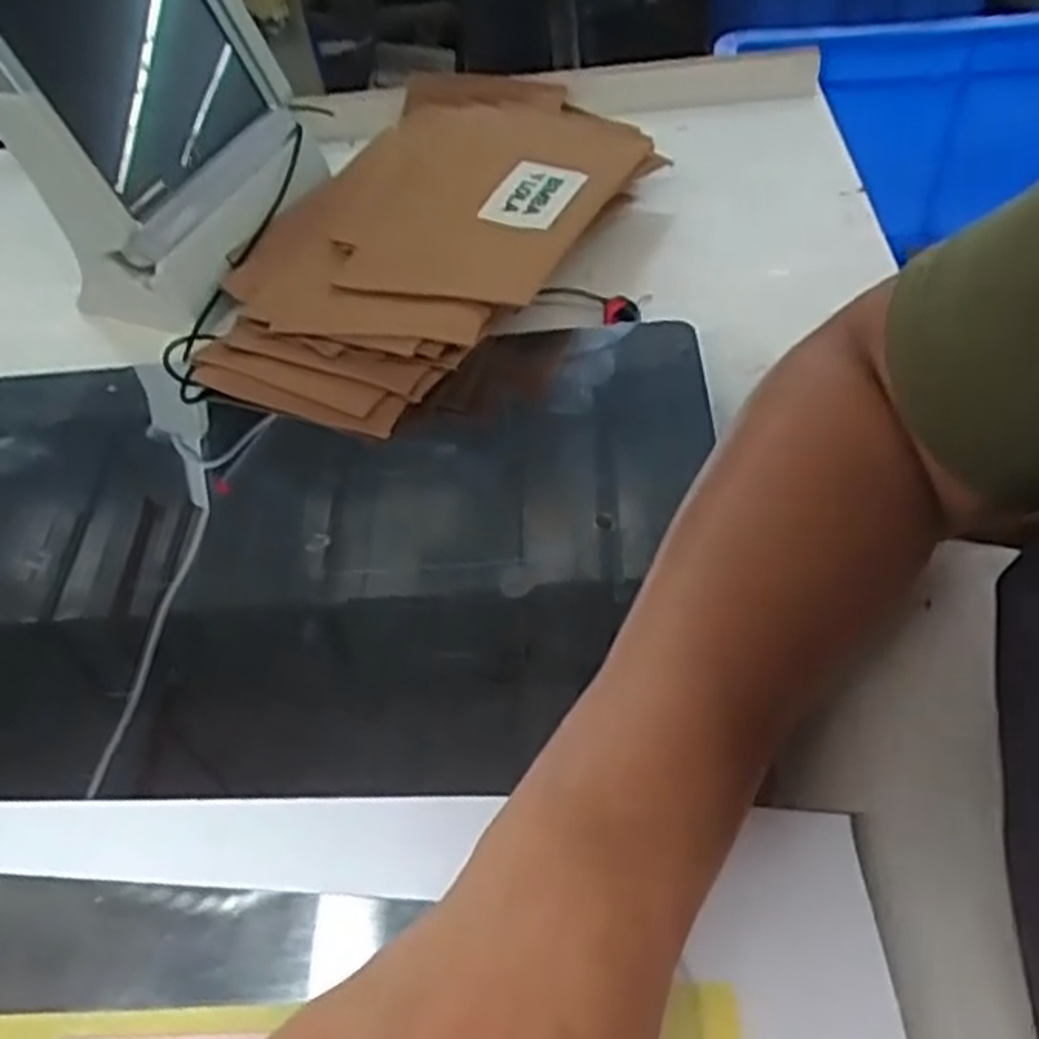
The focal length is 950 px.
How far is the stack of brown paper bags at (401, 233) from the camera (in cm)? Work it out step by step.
Endpoints: (563, 88), (248, 404)
Physical span ≈ 25.1 cm
Apparent span = √((563 − 248)² + (404 − 88)²) = 446 px
Distance from the camera = focal length × physical span ÷ apparent span = 950 × 25.1 ÷ 446 = 53.5 cm
